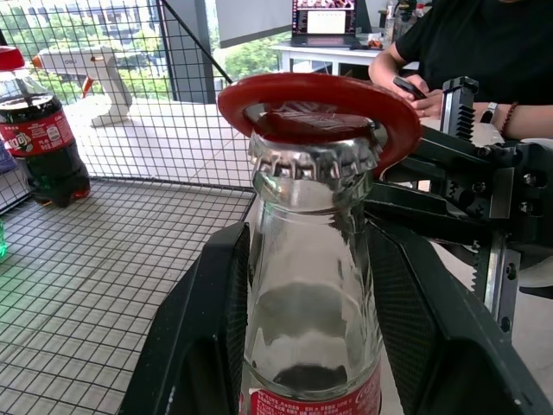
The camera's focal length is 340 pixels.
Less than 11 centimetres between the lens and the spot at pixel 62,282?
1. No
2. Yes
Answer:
1. No
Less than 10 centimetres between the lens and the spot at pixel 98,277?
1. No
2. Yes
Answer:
1. No
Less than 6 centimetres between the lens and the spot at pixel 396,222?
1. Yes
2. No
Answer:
2. No
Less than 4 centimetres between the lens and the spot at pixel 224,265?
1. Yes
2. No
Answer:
2. No
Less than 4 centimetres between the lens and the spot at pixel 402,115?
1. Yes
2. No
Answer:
2. No
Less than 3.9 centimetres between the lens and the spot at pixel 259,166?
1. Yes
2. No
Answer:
2. No
